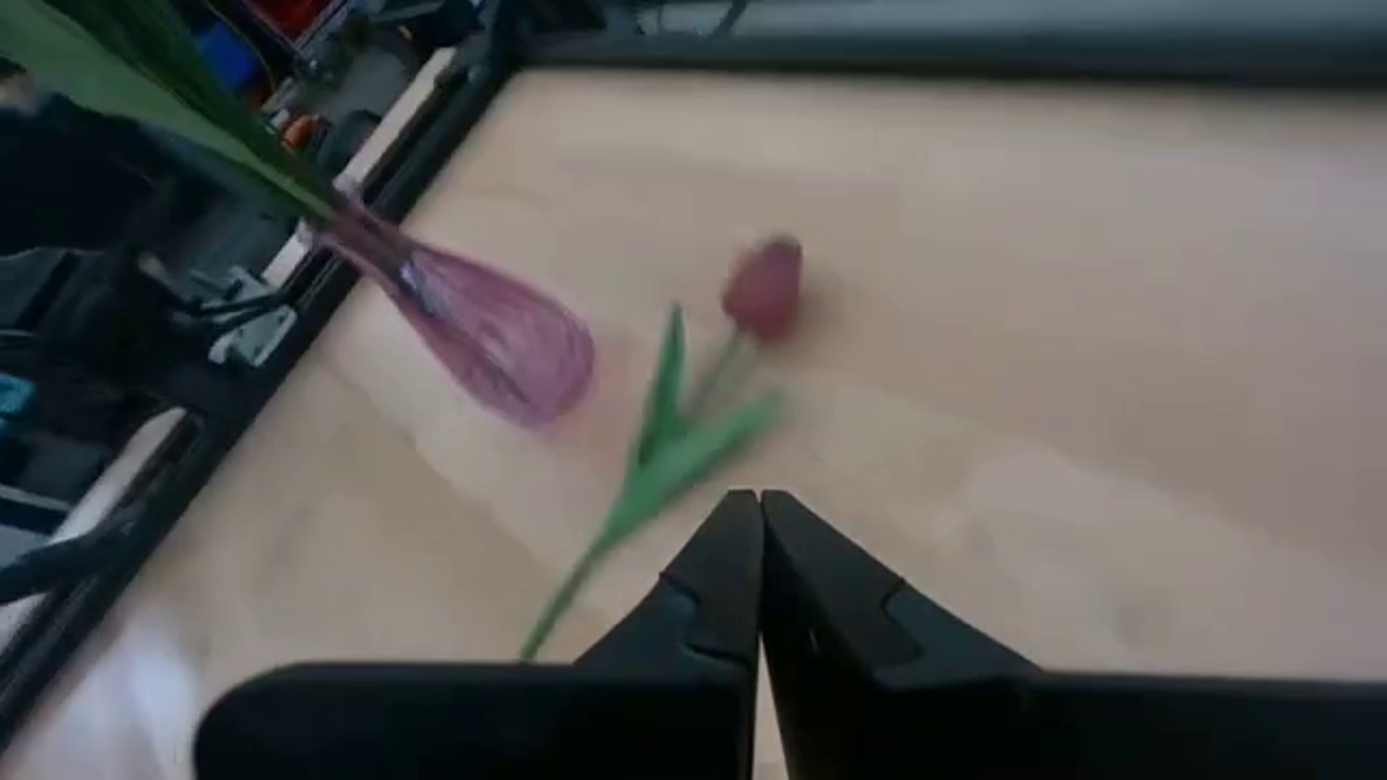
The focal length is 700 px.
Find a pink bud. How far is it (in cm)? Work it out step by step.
Position in the image: (759, 293)
Edges: (758, 338), (764, 243)
Size in pixels = sqrt((764 - 758)^2 + (338 - 243)^2) = 95 px
Physical size: about 4.2 cm
Distance from the camera = focal length * physical size / size in pixels = 700 * 4.2 / 95 = 30.9 cm
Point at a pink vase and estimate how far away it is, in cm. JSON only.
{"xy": [508, 339], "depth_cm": 33.4}
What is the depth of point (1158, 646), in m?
0.198
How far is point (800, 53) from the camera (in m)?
0.390
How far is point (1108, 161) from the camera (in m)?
0.274
